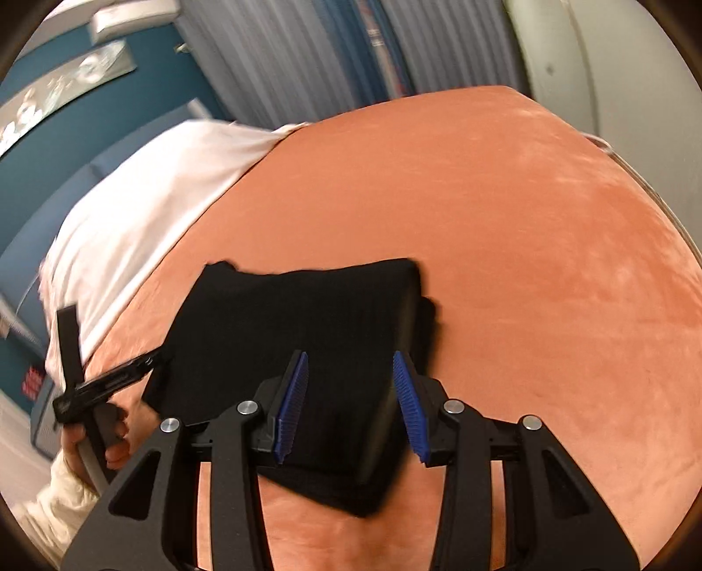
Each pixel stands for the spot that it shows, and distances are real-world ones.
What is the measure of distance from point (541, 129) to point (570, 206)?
0.360m

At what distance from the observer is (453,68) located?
1.282 metres

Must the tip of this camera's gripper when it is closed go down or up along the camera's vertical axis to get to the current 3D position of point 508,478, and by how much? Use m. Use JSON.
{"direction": "down", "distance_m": 0.022}

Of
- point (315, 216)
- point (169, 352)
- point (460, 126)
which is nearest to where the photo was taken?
point (169, 352)

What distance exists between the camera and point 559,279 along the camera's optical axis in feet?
0.656

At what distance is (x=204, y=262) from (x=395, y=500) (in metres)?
0.557

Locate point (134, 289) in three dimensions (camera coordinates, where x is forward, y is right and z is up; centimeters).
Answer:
(61.4, -63.1, -1.4)

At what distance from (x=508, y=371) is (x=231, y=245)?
1.739ft

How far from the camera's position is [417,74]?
1394mm

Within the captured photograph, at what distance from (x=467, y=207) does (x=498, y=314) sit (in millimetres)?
177

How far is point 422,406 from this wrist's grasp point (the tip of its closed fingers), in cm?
5.4

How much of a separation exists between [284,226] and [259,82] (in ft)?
6.894

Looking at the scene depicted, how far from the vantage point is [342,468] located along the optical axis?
0.134 metres

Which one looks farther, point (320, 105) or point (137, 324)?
point (320, 105)

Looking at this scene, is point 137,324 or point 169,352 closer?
point 169,352

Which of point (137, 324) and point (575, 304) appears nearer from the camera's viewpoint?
point (575, 304)

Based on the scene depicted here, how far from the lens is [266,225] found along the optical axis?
0.527m

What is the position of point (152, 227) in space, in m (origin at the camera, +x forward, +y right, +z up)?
(0.722, -0.660, 0.194)

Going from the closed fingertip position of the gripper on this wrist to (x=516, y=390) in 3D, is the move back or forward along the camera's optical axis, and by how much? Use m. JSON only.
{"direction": "forward", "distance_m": 0.027}

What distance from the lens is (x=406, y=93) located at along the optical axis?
1520 mm

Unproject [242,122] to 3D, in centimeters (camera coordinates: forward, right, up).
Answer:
(204.6, -98.4, 150.4)

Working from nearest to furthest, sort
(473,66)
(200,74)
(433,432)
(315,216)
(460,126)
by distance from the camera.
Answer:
(433,432) < (315,216) < (460,126) < (473,66) < (200,74)

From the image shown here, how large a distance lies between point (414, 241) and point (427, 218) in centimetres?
4.7

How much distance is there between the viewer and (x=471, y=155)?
43.1 cm

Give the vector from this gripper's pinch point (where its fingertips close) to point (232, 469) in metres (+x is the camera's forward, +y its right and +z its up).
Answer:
(-0.077, -0.030, -0.010)

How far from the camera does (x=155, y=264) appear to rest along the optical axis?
0.683 m

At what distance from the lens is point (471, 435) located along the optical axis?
0.208 feet
